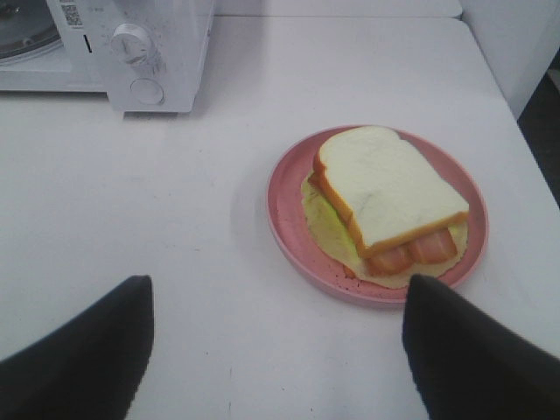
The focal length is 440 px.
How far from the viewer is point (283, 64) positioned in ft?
1.982

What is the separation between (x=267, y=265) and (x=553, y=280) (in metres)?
0.260

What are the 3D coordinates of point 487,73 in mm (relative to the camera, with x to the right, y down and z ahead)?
(281, -161, 596)

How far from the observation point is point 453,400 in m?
0.094

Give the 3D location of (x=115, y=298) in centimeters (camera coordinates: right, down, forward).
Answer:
(-3.7, 2.4, 9.9)

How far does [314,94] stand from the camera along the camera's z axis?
1.850ft

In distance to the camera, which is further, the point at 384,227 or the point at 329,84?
the point at 329,84

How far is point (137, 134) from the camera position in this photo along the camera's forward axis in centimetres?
51.5

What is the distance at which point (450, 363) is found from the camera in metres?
0.095

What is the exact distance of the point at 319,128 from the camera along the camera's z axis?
523 millimetres

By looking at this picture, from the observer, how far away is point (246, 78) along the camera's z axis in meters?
0.584

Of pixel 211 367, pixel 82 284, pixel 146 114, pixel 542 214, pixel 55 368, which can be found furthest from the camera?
pixel 146 114

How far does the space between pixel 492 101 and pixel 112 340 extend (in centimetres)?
57.7

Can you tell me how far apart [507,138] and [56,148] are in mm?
521

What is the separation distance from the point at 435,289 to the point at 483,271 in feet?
1.103

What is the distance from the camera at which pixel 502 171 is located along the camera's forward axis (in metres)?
0.485

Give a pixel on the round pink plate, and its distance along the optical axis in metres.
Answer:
(287, 214), 0.436 metres

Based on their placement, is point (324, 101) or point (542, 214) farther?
point (324, 101)

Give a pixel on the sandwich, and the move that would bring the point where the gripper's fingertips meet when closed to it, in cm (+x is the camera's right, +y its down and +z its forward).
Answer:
(389, 197), offset (9.8, -2.7, 27.1)
